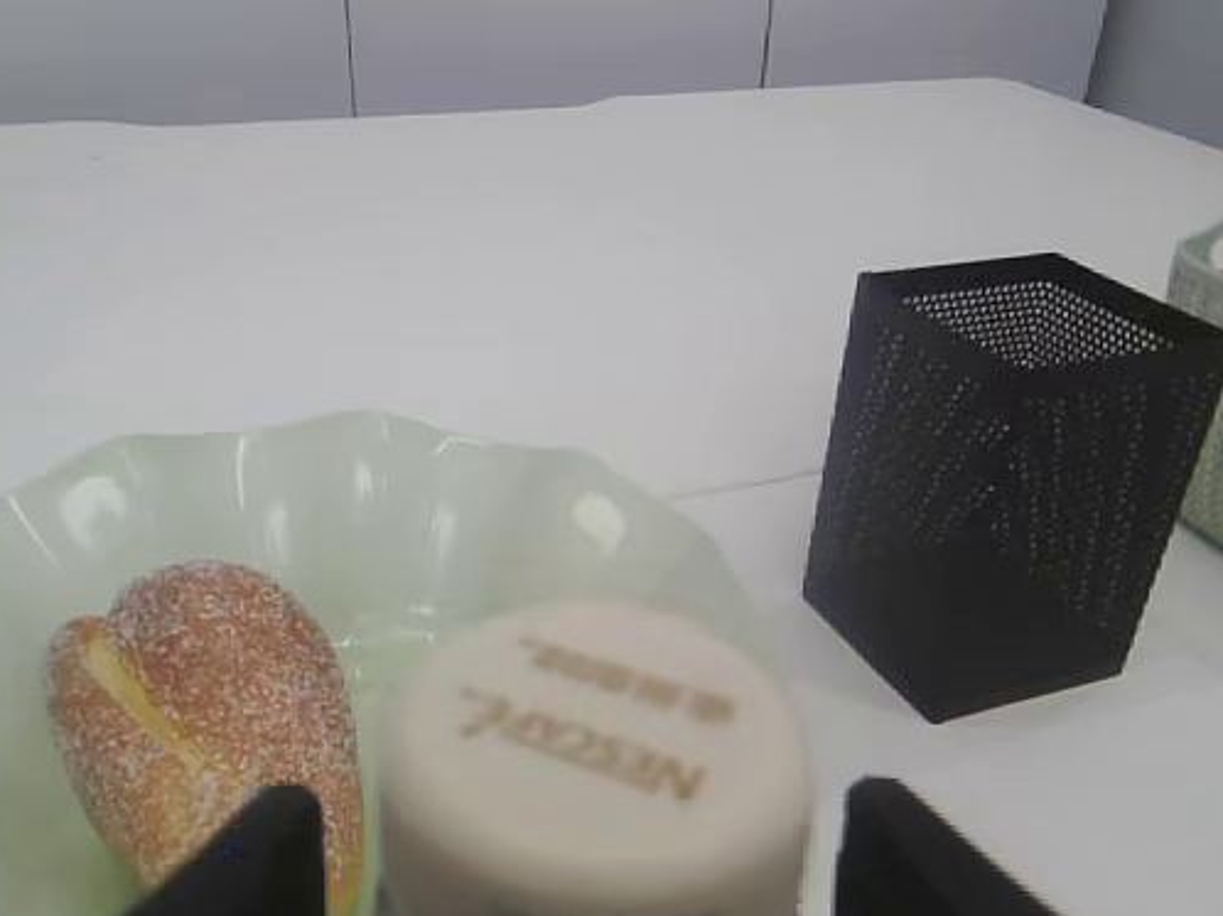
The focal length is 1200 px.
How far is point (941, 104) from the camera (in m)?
1.013
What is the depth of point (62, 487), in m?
0.331
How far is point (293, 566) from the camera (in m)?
0.359
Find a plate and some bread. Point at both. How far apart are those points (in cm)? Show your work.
Plate: at (384, 514), depth ≈ 36.6 cm
Bread: at (200, 715), depth ≈ 24.9 cm
Gap across the image ≈ 4.9 cm
Depth gap = 36.6 - 24.9 = 11.7 cm
Straight-line distance = √(gap across the image² + depth gap²) = √(4.9² + 11.7²) = 12.7 cm
